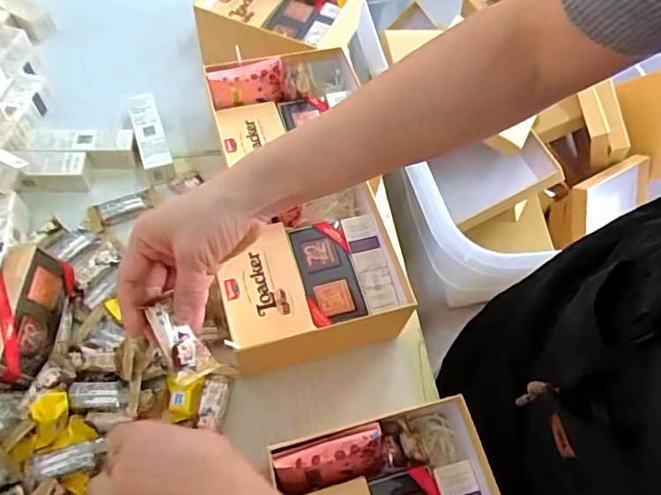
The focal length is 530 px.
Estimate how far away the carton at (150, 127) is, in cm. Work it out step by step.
Edge pixels: (138, 94), (159, 167)
Physical size ≈ 8.8 cm
Apparent size = √((159 − 138)² + (167 − 94)²) = 76 px
Distance = focal length × physical size ÷ apparent size = 530 × 8.8 ÷ 76 = 61.4 cm
